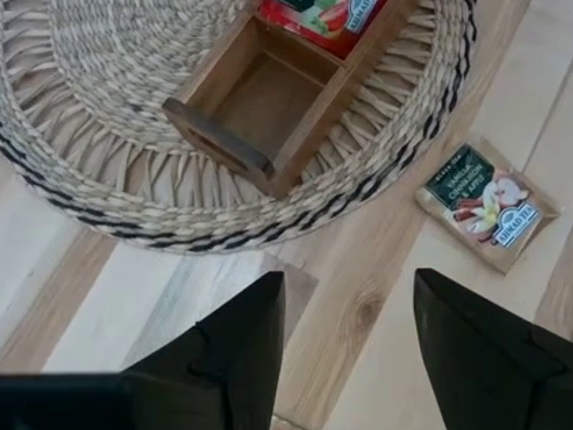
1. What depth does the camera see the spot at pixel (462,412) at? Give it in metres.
0.079 m
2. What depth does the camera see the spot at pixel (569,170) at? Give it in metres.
0.286 m
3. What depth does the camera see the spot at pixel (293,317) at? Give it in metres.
0.282 m
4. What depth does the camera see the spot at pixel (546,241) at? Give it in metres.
0.278 m
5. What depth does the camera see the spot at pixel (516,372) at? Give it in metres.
0.060 m
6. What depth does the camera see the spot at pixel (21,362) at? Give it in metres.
0.291 m
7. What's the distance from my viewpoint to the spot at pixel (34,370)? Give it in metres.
0.289 m
